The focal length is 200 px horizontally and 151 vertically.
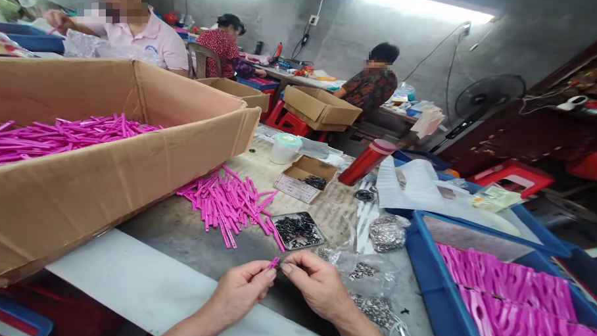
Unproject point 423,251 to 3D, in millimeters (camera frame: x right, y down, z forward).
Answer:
(248, 224, 449)

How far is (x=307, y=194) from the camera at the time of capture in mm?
509

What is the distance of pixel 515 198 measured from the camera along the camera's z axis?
785mm

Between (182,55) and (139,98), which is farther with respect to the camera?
(182,55)

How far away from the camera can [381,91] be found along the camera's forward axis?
173.1 cm

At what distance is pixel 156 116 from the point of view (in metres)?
0.52

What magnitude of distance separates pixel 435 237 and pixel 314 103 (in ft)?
3.86

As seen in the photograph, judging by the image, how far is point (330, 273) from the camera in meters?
0.25

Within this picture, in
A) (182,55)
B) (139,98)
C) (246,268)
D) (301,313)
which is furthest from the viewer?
(182,55)

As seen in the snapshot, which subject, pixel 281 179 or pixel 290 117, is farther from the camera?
pixel 290 117

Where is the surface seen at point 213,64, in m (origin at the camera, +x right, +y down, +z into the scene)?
(-0.803, -1.291, 1.910)

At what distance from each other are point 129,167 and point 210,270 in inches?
9.60

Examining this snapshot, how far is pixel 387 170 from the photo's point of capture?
69.3 centimetres

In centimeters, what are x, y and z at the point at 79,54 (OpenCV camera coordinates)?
(-57.8, -40.4, 47.7)

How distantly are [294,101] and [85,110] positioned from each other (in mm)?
1306

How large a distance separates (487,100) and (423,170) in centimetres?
180.9

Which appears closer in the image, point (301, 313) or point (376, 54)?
point (301, 313)

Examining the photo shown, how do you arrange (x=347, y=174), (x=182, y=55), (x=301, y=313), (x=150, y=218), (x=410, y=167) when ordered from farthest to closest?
(x=182, y=55)
(x=410, y=167)
(x=347, y=174)
(x=150, y=218)
(x=301, y=313)

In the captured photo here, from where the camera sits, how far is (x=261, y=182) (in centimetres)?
53.3

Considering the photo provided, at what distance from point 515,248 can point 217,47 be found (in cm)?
235.4

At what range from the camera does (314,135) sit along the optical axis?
2.31 metres

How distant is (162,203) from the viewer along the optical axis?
0.37 m

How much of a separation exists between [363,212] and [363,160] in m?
0.19
